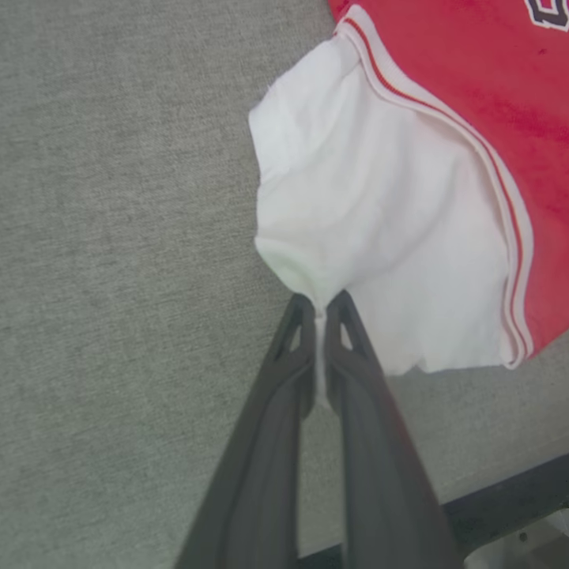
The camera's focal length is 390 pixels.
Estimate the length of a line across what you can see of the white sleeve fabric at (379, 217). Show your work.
Physical span ~ 12.9 cm
Endpoints: (252, 111), (501, 319)
Apparent span = sqrt((501 - 252)**2 + (319 - 111)**2) = 324 px
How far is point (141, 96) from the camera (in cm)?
15.3
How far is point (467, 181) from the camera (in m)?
0.154
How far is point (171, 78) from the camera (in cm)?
15.5
